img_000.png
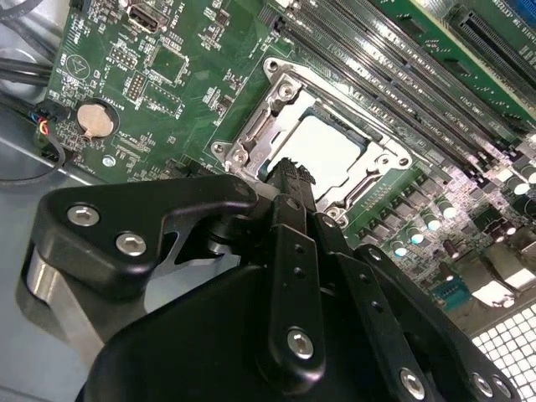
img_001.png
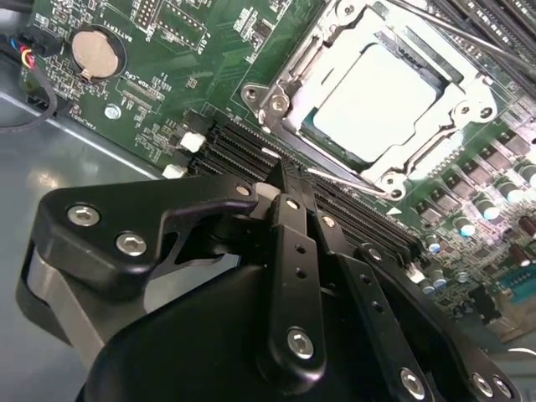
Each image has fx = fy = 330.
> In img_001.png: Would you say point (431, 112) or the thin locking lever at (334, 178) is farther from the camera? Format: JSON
{"result": "thin locking lever at (334, 178)"}
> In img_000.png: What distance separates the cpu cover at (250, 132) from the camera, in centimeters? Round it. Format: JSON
{"result_cm": 18}
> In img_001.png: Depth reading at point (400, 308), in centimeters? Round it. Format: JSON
{"result_cm": 10}
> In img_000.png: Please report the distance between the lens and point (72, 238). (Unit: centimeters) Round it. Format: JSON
{"result_cm": 6}
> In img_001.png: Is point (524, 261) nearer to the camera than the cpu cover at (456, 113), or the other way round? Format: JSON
{"result": "cpu cover at (456, 113)"}
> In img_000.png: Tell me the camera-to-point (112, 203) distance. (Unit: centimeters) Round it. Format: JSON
{"result_cm": 8}
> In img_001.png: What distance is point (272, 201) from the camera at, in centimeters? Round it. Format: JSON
{"result_cm": 12}
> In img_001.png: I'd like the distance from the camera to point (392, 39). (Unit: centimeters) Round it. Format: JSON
{"result_cm": 13}
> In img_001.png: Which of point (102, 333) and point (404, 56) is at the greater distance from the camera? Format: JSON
{"result": "point (404, 56)"}
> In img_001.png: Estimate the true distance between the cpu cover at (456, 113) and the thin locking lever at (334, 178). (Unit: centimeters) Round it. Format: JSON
{"result_cm": 6}
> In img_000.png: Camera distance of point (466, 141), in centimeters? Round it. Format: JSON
{"result_cm": 18}
